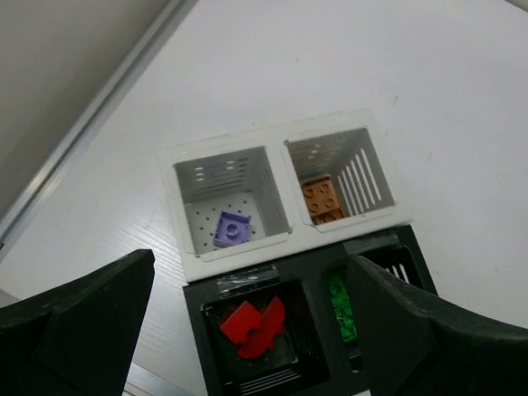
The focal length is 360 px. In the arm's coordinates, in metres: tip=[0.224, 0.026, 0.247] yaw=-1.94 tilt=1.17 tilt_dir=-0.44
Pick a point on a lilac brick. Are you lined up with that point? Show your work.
Lilac brick: pixel (233, 226)
Going straight down, the gripper lands at: (231, 286)
Gap right in the image ≈ 0.006 m
Gap up in the image ≈ 0.068 m
Image right, in the arm's axes = (cos(yaw), sin(yaw)) = (cos(-1.94), sin(-1.94)) = (-0.361, -0.933)
Image up, in the arm's axes = (-sin(yaw), cos(yaw)) = (0.933, -0.361)
Move = gap right × image right + gap up × image up = 0.006 × (-0.361, -0.933) + 0.068 × (0.933, -0.361) = (0.061, -0.030) m
New position = tip + move = (0.224, 0.026) + (0.061, -0.030) = (0.285, -0.004) m
Distance to move = √(0.061² + (-0.030)²) = 0.068 m
Lined up (within 0.02 m)? 0.068 ≥ 0.02, so no
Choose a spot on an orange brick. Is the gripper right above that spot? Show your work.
Orange brick: pixel (320, 195)
Going straight down, the gripper lands at: (231, 286)
Gap right in the image ≈ 0.093 m
Gap up in the image ≈ 0.101 m
Image right, in the arm's axes = (cos(yaw), sin(yaw)) = (cos(-1.94), sin(-1.94)) = (-0.361, -0.933)
Image up, in the arm's axes = (-sin(yaw), cos(yaw)) = (0.933, -0.361)
Move = gap right × image right + gap up × image up = 0.093 × (-0.361, -0.933) + 0.101 × (0.933, -0.361) = (0.061, -0.123) m
New position = tip + move = (0.224, 0.026) + (0.061, -0.123) = (0.285, -0.097) m
Distance to move = √(0.061² + (-0.123)²) = 0.137 m
Lined up (within 0.02 m)? 0.137 ≥ 0.02, so no
